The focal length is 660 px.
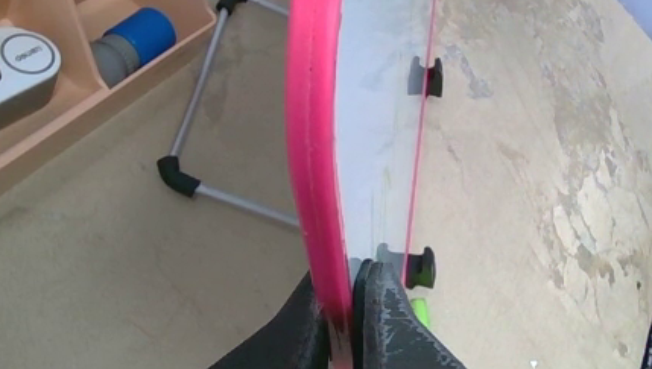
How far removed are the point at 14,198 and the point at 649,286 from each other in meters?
0.51

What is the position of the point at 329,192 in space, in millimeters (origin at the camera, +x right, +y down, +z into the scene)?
(1, 1, 101)

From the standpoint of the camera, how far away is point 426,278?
408 millimetres

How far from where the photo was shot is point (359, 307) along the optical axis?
11.6 centimetres

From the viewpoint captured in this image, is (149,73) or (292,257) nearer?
(149,73)

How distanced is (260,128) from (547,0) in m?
0.42

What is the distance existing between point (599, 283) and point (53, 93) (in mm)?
429

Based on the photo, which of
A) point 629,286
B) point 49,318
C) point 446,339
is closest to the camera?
point 49,318

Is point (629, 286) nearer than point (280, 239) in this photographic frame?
No

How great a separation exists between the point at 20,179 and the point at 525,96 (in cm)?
42.2

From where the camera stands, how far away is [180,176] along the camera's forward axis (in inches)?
14.04

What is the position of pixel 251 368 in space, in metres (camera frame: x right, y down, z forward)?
(-0.010, 0.024, 0.088)

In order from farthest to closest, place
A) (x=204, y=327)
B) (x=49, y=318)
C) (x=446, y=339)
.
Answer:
(x=446, y=339)
(x=204, y=327)
(x=49, y=318)

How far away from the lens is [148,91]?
375 millimetres

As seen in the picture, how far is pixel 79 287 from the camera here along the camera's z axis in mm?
315

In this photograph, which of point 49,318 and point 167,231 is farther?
point 167,231

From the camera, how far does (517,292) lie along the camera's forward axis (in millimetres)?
469

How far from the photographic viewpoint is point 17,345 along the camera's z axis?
292 millimetres

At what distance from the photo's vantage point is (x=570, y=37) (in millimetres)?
675

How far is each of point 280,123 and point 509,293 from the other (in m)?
0.21

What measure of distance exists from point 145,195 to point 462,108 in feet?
0.91

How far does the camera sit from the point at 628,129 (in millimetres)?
657

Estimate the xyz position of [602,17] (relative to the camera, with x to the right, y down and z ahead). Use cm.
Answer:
(32.6, -19.7, 73.5)
